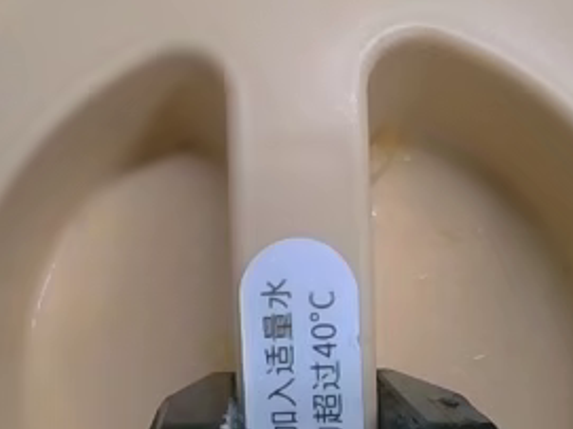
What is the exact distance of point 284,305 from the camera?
3.64 inches

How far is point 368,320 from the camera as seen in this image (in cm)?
9.4

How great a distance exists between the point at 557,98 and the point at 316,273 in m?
0.039

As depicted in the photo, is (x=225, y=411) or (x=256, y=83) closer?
(x=225, y=411)

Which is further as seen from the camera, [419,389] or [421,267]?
[421,267]

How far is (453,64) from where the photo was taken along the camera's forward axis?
0.110 m

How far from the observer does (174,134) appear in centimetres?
11.6

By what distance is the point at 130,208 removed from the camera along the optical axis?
4.61 inches

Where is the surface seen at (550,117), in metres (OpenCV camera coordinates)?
(0.033, -0.012, 0.109)

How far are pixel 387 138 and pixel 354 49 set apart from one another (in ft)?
0.052

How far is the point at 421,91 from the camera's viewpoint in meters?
0.114

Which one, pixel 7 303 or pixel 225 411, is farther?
pixel 7 303

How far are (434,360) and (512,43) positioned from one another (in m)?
0.041

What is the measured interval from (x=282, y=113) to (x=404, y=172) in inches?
0.93

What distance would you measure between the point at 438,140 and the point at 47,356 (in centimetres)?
6.1

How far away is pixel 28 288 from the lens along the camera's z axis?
112 mm

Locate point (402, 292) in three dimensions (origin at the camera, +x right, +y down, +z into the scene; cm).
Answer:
(1.5, 1.1, 11.2)

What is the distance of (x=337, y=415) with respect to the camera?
0.296 feet

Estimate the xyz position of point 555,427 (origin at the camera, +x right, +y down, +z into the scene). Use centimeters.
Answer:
(3.5, 2.8, 10.8)

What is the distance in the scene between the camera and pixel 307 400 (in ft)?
0.297

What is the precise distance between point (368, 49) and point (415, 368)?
0.134 feet
